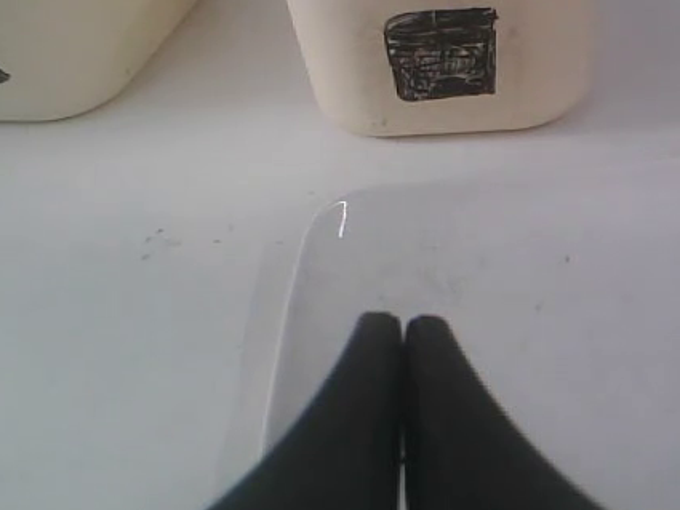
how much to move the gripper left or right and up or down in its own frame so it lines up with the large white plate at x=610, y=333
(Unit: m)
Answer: 0.088 m right and 0.109 m down.
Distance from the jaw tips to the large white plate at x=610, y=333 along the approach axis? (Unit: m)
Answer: 0.174 m.
